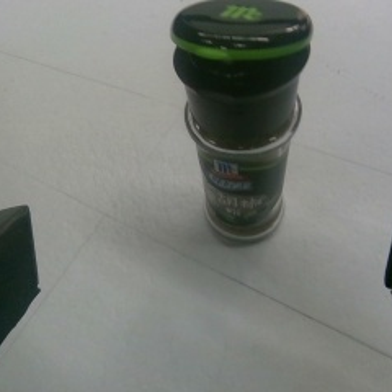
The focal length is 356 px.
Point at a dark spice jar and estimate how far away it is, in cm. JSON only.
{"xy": [240, 123], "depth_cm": 11.4}
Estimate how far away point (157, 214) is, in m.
0.20
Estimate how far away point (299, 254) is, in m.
0.18
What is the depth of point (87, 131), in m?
0.25
